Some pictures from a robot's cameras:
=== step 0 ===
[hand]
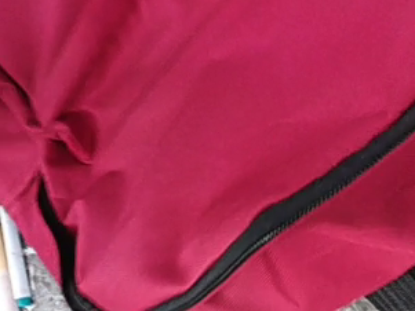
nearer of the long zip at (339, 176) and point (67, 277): The long zip at (339, 176)
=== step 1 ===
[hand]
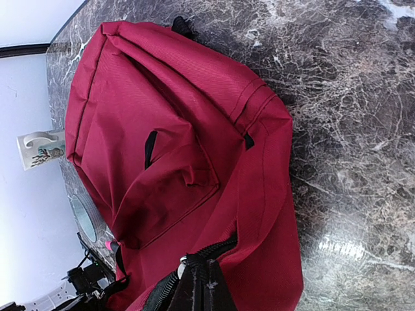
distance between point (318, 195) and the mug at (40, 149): 584 mm
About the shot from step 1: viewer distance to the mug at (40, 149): 459 mm
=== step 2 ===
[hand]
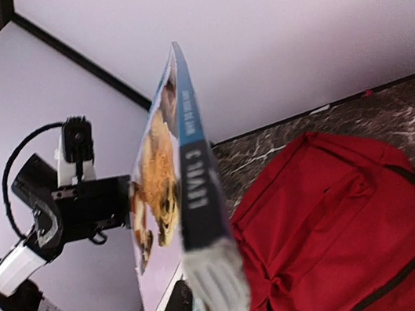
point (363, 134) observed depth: 467 mm
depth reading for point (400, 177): 315 mm
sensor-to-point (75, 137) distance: 286 mm
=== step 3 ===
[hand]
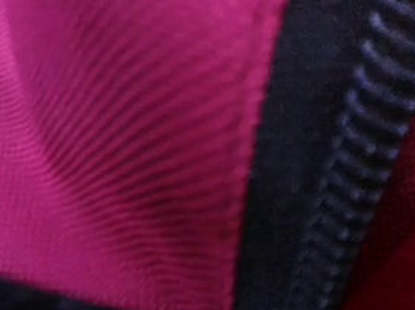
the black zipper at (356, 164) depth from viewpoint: 55 mm
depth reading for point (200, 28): 55 mm
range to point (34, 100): 71 mm
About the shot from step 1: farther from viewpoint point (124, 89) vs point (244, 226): Point (124, 89)
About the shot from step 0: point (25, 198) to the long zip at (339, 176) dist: 262 mm
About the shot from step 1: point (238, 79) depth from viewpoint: 154 mm
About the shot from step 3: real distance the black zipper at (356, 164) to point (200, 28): 23 mm
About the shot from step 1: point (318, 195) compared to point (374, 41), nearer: Point (374, 41)
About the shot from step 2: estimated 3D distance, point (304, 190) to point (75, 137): 397 mm
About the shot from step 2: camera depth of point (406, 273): 202 mm
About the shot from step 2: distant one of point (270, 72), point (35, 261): Point (270, 72)
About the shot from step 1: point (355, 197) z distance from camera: 142 mm
